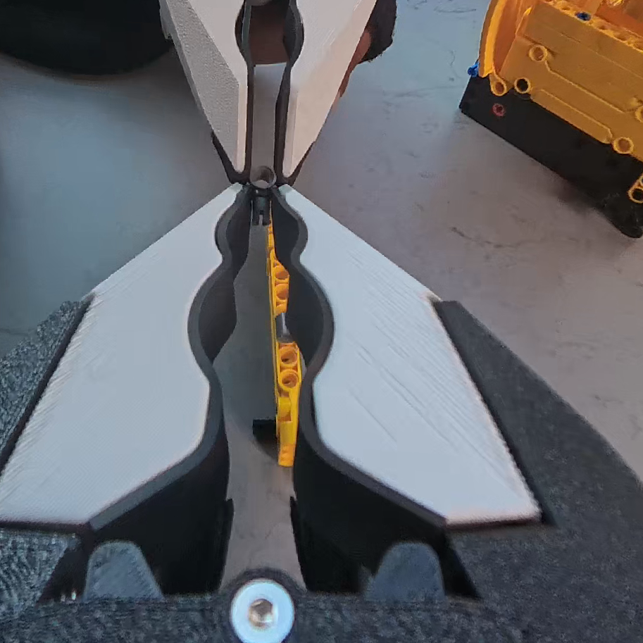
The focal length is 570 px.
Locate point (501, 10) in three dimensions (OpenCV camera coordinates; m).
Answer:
(0.075, -0.133, 0.232)

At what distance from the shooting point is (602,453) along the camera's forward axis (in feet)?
0.254

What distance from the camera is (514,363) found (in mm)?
88

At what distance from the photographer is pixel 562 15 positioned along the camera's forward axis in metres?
0.217

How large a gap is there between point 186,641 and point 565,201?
260 mm

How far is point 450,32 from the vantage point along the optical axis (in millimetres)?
322

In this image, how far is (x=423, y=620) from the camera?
0.186ft

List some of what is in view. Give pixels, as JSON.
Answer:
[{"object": "small black plastic pin", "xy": [260, 205]}]

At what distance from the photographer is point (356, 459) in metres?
0.073

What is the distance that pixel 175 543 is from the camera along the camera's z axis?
0.249ft

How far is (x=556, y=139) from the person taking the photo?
0.859 feet

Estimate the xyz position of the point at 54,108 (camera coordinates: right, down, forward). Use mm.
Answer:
(-135, -108, 261)
